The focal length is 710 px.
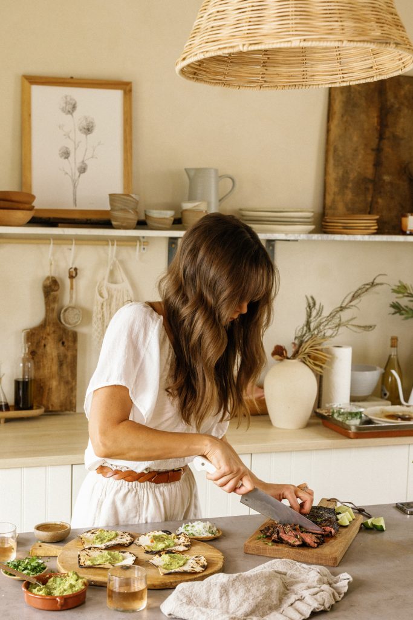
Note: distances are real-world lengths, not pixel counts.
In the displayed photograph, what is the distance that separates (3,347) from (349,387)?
151 cm

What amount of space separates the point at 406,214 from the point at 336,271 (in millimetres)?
411

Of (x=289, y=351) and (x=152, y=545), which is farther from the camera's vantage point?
(x=289, y=351)

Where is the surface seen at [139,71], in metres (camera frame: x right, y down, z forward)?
(-0.28, -1.02, 3.03)

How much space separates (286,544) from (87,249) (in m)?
1.82

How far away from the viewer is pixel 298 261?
3.32m

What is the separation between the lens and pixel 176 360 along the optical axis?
1.76 m

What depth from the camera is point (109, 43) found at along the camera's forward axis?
9.82ft

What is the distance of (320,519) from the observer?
172 centimetres

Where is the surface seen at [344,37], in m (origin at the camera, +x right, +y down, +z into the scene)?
(0.22, -0.43, 1.14)

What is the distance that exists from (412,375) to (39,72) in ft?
7.23

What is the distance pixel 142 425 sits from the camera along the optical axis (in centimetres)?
164

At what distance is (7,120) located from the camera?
291 cm

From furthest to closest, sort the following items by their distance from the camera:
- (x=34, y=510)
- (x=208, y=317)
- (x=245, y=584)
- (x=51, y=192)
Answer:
(x=51, y=192)
(x=34, y=510)
(x=208, y=317)
(x=245, y=584)

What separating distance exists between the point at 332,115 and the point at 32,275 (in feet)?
5.01

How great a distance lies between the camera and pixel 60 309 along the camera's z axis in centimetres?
306

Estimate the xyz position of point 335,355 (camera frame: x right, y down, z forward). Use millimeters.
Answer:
(564, 199, 3094)

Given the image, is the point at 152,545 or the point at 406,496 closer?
the point at 152,545

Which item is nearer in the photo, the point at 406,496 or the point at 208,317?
the point at 208,317

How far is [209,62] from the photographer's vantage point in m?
1.46

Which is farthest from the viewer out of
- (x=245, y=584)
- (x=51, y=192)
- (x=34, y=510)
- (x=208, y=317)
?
(x=51, y=192)

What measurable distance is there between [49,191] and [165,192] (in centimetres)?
50

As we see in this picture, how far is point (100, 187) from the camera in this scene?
2.99 metres
